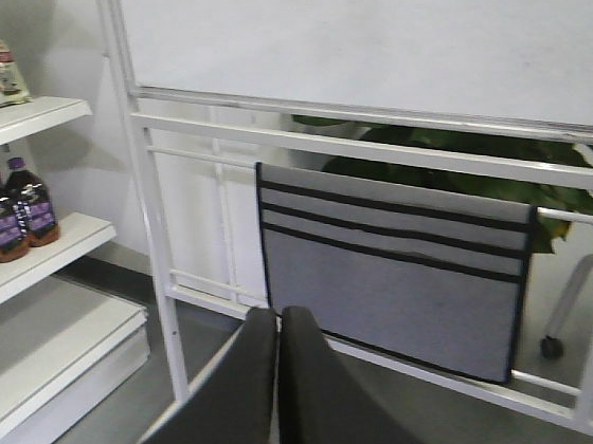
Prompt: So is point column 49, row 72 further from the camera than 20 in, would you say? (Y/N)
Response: Y.

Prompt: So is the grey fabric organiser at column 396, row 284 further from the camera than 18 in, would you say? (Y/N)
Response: Y.

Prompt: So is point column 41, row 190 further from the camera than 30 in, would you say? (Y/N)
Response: Y.

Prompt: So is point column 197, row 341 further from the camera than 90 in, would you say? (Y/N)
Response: N.

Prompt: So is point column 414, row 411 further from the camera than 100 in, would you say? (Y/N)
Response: N.

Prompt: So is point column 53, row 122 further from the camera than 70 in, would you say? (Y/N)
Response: N.

